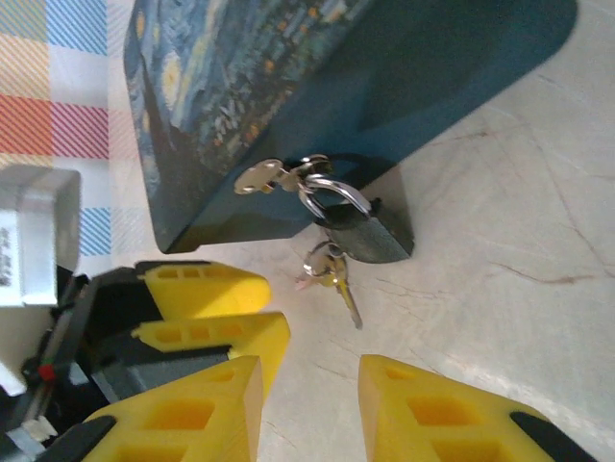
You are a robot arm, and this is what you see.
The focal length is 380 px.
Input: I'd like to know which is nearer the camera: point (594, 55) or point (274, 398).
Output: point (594, 55)
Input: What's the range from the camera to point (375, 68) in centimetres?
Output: 9.4 centimetres
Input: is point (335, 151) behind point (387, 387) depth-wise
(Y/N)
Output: Y
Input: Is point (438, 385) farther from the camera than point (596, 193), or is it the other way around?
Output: point (596, 193)
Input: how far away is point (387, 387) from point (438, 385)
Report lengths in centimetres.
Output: 1.0 centimetres
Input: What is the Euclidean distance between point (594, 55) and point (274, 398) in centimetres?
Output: 23.6 centimetres
